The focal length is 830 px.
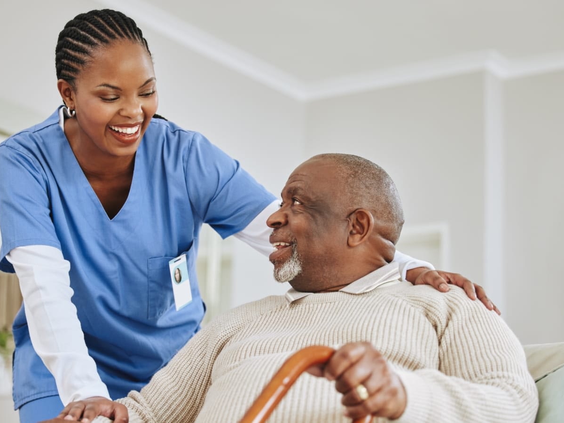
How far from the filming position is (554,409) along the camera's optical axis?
121 cm

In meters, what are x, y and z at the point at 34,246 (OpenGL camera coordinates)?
(-0.44, -0.06, -1.47)

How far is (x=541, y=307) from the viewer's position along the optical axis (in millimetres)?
5036

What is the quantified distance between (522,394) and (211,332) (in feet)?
1.97

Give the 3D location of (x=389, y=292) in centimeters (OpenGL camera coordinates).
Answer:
(19, -14, -144)

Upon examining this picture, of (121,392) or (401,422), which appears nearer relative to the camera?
(401,422)

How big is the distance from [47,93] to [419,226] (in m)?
2.58

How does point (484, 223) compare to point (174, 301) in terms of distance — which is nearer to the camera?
point (174, 301)

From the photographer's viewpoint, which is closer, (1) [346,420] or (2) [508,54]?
(1) [346,420]

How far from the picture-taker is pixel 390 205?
5.17 feet

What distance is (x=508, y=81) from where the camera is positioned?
5.43 meters

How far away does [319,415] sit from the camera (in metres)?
1.12

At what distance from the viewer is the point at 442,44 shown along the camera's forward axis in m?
5.12

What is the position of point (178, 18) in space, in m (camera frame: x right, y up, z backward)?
(-0.60, 1.12, -4.77)

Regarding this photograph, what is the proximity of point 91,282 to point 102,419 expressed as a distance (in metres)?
0.41

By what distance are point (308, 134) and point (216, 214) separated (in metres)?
4.25

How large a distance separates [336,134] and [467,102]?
986 millimetres

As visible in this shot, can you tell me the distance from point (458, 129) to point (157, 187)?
3879mm

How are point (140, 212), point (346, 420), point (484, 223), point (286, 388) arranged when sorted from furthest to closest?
1. point (484, 223)
2. point (140, 212)
3. point (346, 420)
4. point (286, 388)

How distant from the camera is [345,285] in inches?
60.6

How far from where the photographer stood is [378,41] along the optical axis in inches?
201

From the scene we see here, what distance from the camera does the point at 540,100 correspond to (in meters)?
5.28

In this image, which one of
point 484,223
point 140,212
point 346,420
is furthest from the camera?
point 484,223
